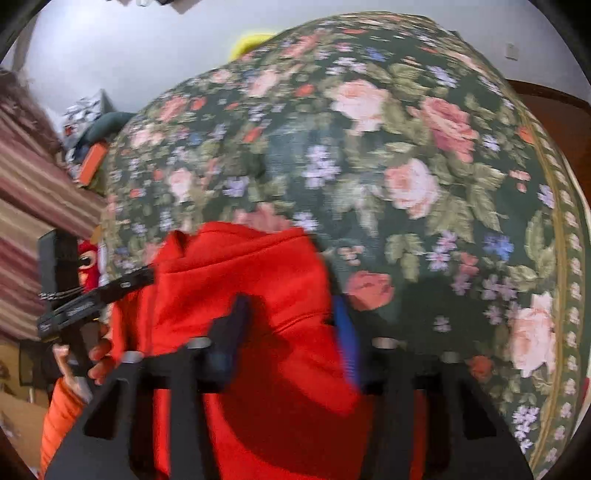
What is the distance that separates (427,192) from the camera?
4.84 inches

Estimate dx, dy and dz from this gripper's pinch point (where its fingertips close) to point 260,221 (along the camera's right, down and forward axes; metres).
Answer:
(-0.021, -0.053, 0.027)

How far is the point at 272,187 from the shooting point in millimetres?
157

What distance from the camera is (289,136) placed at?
0.155 m

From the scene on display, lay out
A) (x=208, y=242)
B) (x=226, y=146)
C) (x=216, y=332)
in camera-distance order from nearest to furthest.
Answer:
1. (x=216, y=332)
2. (x=208, y=242)
3. (x=226, y=146)

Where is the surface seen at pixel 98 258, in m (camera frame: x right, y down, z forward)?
(-0.568, 0.039, 0.501)

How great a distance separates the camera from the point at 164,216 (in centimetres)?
30.4

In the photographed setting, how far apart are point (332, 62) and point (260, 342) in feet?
0.713

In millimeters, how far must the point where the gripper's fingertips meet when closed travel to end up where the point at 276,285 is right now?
31

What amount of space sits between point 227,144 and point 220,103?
4.61 inches

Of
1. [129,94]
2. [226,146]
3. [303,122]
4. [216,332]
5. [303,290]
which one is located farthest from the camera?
[129,94]

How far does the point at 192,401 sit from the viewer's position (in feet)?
0.155

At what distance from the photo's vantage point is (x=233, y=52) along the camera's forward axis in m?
0.755

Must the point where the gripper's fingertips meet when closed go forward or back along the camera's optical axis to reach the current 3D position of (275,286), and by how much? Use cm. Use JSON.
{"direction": "back", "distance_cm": 2.5}

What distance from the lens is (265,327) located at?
94 millimetres

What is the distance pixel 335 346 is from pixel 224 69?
0.441 metres

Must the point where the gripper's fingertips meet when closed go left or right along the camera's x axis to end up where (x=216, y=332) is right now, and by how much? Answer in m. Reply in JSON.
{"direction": "left", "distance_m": 0.029}

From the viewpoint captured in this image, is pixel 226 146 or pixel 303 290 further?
pixel 226 146

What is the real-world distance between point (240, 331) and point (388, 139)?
0.474 ft

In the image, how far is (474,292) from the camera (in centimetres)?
10.3

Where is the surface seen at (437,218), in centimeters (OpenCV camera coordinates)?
(9.4, -1.7, 12.0)

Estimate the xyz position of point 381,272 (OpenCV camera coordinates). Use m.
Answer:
(0.055, 0.016, 0.127)

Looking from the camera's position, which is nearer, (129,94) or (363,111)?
(363,111)

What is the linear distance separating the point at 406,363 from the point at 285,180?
13.3cm

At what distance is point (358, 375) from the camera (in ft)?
0.199

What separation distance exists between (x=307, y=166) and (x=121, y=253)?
394mm

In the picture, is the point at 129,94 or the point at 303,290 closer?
the point at 303,290
